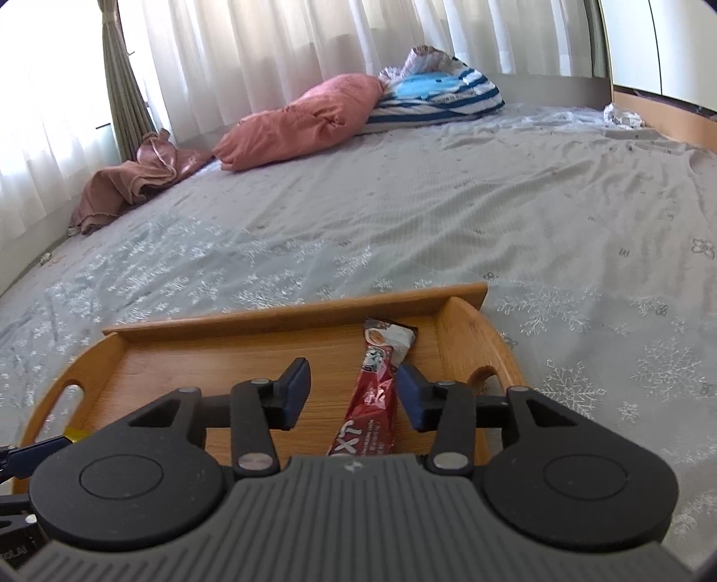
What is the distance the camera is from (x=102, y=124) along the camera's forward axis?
1.165 m

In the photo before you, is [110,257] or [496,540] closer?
[496,540]

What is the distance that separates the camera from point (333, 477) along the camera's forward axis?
0.173ft

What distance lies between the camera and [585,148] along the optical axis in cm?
54.1

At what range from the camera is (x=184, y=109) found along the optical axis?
1.354 m

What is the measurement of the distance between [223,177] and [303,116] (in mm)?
301

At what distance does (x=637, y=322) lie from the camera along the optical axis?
183 millimetres

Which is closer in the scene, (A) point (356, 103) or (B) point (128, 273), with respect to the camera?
(B) point (128, 273)

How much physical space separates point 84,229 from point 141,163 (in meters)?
0.397

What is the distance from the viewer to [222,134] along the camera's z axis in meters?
1.420

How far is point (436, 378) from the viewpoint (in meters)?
0.194

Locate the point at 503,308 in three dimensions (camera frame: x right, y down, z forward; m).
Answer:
(0.113, 0.017, 0.237)

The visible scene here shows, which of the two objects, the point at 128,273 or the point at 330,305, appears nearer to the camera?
the point at 330,305

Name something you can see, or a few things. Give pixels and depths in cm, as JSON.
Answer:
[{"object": "red snack", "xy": [372, 403], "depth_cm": 16.5}]

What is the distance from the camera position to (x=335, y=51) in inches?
46.84

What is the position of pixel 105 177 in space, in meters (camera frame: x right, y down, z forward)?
(-0.914, -0.396, 0.931)

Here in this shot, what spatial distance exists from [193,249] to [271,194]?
21.3cm

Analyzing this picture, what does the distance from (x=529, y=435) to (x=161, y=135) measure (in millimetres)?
1733
